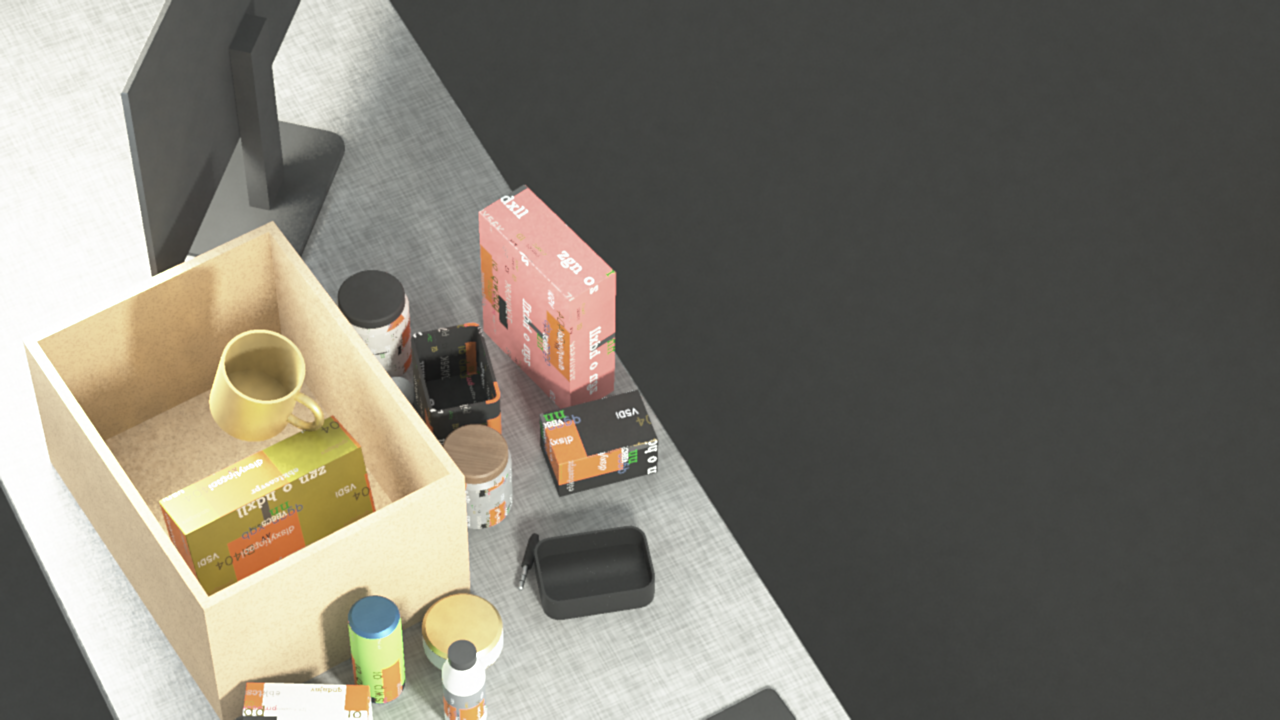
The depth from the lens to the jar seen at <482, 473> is 3.48m.
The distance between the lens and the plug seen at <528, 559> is 3.51m.
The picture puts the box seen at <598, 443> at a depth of 3.55m.
